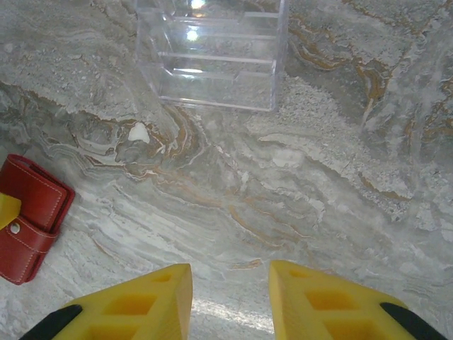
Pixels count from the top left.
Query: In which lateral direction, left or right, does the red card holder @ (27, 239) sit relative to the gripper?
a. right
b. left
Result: b.
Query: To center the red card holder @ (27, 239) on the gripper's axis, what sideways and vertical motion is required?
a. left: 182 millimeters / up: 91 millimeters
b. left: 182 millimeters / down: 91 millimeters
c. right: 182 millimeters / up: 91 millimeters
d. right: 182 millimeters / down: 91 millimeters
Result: b.
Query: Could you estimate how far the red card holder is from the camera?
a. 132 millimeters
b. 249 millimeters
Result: b.
